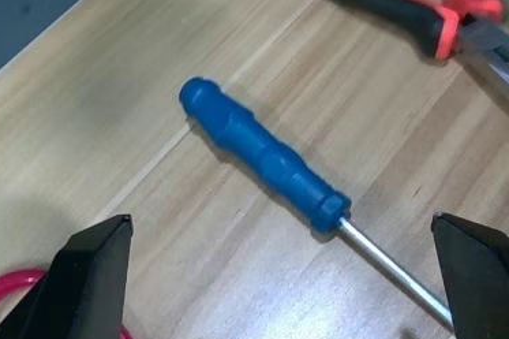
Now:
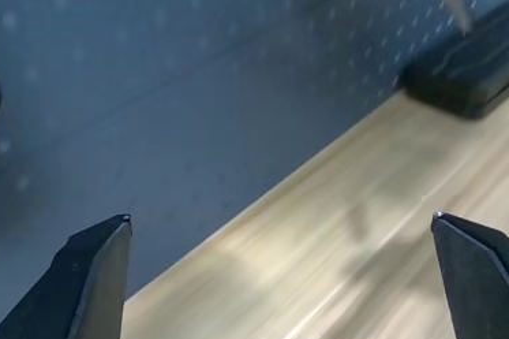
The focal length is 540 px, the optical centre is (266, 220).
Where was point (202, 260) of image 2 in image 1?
out of view
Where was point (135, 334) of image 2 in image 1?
[63, 67]
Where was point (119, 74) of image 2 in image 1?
out of view
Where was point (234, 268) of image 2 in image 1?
out of view
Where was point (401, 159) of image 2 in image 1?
out of view
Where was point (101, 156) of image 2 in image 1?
out of view
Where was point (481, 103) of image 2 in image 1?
out of view
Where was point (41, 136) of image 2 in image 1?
out of view
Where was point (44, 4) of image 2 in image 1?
out of view
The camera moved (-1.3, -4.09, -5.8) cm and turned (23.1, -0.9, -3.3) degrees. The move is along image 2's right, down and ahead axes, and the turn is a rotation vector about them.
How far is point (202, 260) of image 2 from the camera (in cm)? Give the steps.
Same point in image 1: out of view, so can't triangulate
Depth by eye ~ 37.0 cm
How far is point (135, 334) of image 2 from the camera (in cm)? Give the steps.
Same point in image 1: (63, 67)
Lens distortion: small
With the camera's turn undone = (63, 67) rotated by (-23.1, 0.9, 3.3) degrees = (82, 278)
Shift in y = 278 - 334 = -56 px
Pixels from centre = 278 - 220 = 58 px
Depth = (focal length * move down - pixels from centre * move ahead) / shift = (540 * (-4.09) - 58 * (-5.8)) / (-56) = (-2208.6 - (-336.4)) / (-56) = -1872.2 / (-56) = 33.4 cm
